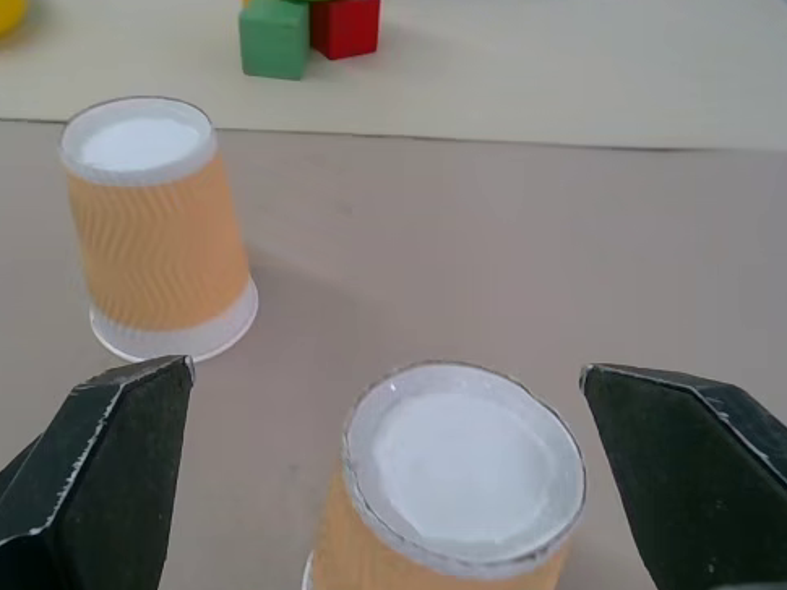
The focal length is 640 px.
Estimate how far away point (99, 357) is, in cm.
27.8
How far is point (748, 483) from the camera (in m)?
0.066
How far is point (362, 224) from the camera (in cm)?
35.3
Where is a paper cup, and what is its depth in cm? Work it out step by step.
Location: (169, 284)
Edges: (80, 244), (235, 215)
Size in the image = √((235 − 80)² + (244 − 215)²) = 158 px
Real size ≈ 6.0 cm
Depth = focal length × real size / size in the image = 640 × 6.0 / 158 = 24.3 cm
